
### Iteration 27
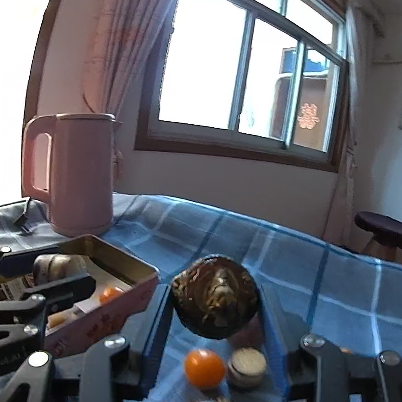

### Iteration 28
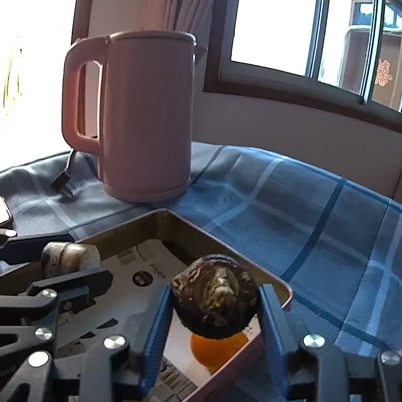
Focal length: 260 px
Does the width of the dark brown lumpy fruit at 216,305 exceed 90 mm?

no

